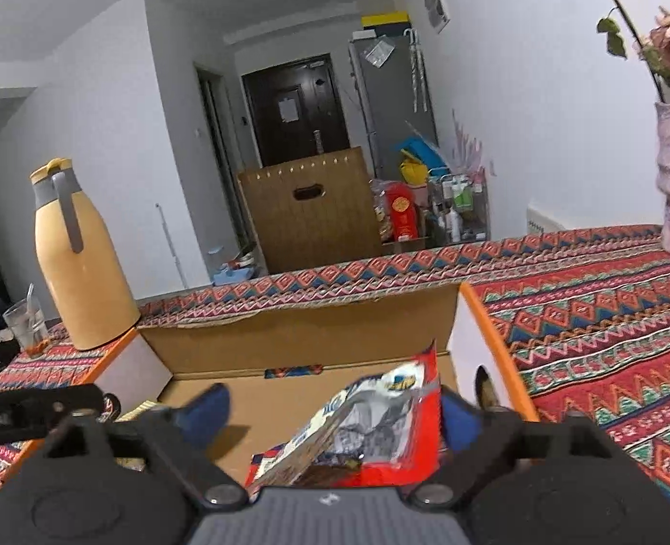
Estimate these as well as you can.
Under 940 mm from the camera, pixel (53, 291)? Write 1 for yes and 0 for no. 1
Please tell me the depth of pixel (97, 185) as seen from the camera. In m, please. 2.497 m
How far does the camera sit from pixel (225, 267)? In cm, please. 292.5 cm
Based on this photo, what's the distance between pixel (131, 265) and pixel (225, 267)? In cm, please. 86.2 cm
